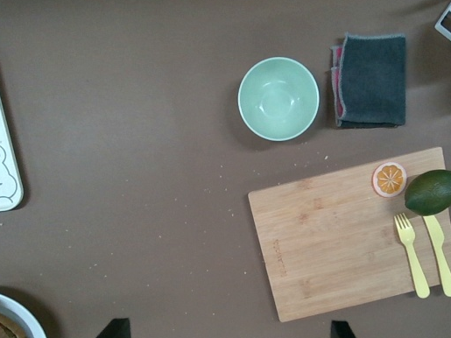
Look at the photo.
Q1. Which side is the plate at [7, 306] on compared to the knife at [433, 228] in the image, right or left?
(a) left (b) right
A1. (a) left

Q2. which way does the fork at [406, 232] move in the image to get to the orange slice at [389, 177], up or down?
(a) down (b) up
A2. (b) up

Q3. Someone wants to drag the orange slice at [389, 177] to the plate at [7, 306]. Do they drag it right or left in the picture?
(a) right (b) left
A3. (b) left

Q4. Does the cutting board at [334, 252] need moving right or left to be centred horizontally in the frame?
(a) left (b) right
A4. (a) left

Q5. With the knife at [433, 228] as the fixed target, is the orange slice at [389, 177] moved down or up in the image?
(a) up (b) down
A5. (b) down

Q6. From the camera's view, compared with the cutting board at [334, 252], is the fork at [406, 232] right or left?
(a) right (b) left
A6. (a) right

Q7. The plate at [7, 306] stays where it is. Does the knife at [433, 228] need to move up or down in the image to get there?
(a) down (b) up
A7. (a) down

Q8. If you start at the plate at [7, 306] and move toward the cutting board at [334, 252] in the picture, do you go down or up?
(a) up (b) down
A8. (a) up

